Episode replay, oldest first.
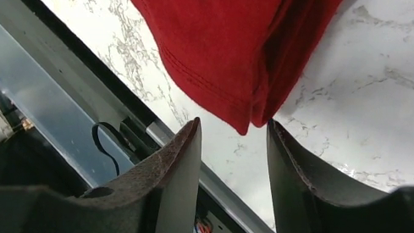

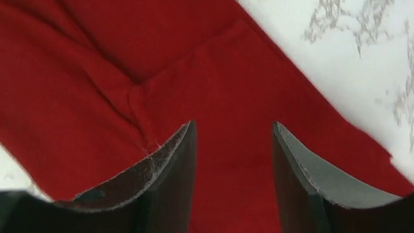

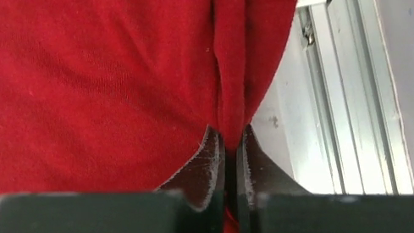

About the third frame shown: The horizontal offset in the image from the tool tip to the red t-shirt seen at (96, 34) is 6.2 centimetres left.
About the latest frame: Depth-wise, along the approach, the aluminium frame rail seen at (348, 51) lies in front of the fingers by 6.3 centimetres.
